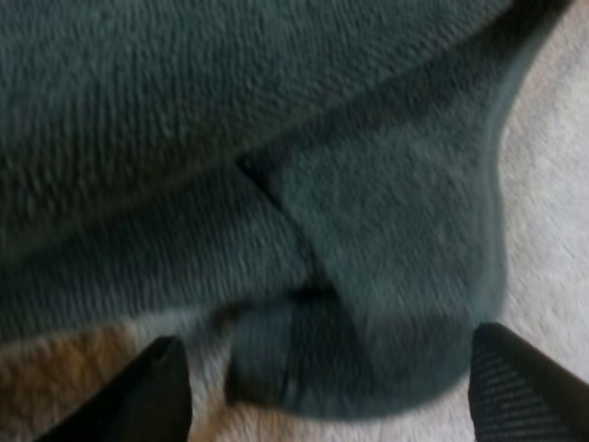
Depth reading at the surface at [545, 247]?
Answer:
21.8 centimetres.
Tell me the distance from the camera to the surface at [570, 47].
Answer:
23.8 centimetres.
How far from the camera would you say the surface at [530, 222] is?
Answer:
21.5 centimetres.
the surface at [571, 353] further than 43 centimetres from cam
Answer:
No.
